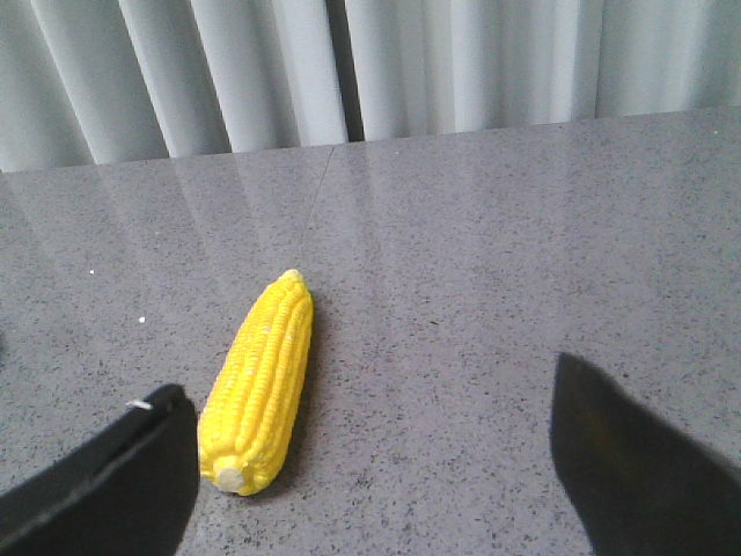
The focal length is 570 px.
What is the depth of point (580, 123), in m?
0.67
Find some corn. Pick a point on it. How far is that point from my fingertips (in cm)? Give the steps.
Where the fingertips would meet: at (381, 421), depth ≈ 11.7 cm
Corn: at (246, 425), depth ≈ 28.6 cm
Forward = object depth − fingertip depth = 28.6 − 11.7 = 16.9 cm
Right of the fingertips ≈ -6.3 cm
Down from the fingertips ≈ 4.9 cm
Total distance = √(forward² + right² + down²) = √(16.9² + (-6.3)² + 4.9²) = 18.7 cm
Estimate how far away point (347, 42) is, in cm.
67.1
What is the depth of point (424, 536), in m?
0.28
